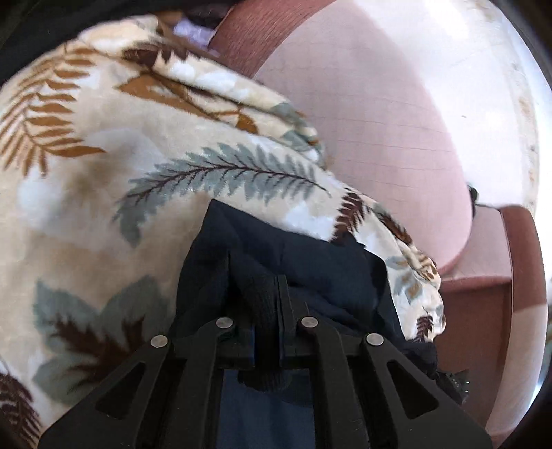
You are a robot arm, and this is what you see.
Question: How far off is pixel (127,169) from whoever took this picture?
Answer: 5.2 in

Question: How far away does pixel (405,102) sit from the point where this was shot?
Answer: 8.4 in

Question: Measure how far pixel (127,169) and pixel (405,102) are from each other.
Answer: 13.3 in

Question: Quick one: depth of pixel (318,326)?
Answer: 2.9 in

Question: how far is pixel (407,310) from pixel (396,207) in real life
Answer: 9.1 in

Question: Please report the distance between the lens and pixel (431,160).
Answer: 10.2 in

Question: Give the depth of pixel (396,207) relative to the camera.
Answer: 12.7 in

